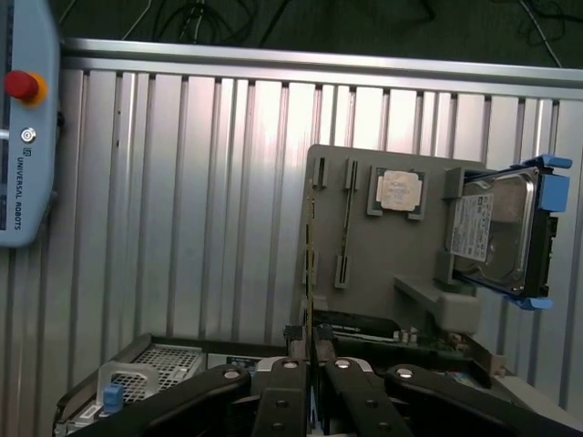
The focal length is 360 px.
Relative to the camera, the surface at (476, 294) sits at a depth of 42.1 centimetres.
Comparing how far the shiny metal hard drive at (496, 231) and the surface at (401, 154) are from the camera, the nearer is the shiny metal hard drive at (496, 231).
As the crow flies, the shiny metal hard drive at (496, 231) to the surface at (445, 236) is 10.7 centimetres.
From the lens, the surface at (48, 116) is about 38.5 centimetres away.
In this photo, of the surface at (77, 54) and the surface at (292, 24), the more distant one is the surface at (292, 24).
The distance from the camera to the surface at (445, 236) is 41.5 centimetres.
